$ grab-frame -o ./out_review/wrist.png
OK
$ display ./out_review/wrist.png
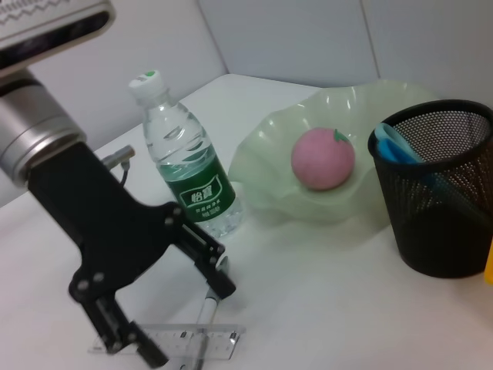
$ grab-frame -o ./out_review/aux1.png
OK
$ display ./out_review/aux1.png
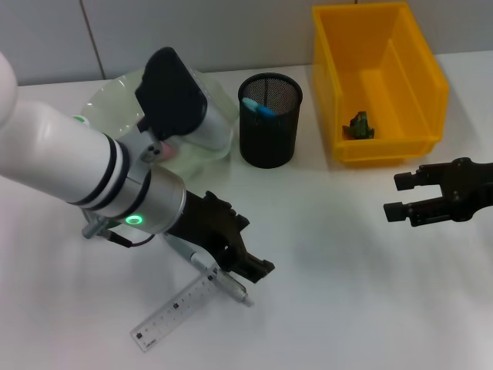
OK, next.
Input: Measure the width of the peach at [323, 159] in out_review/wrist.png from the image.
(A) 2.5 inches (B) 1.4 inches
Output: A
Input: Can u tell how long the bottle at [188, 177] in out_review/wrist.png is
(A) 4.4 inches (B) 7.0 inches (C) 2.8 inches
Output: B
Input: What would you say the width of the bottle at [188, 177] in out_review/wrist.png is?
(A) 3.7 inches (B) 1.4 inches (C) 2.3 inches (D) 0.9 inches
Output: C
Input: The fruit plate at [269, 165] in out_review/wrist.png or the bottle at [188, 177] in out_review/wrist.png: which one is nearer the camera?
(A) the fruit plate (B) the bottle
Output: B
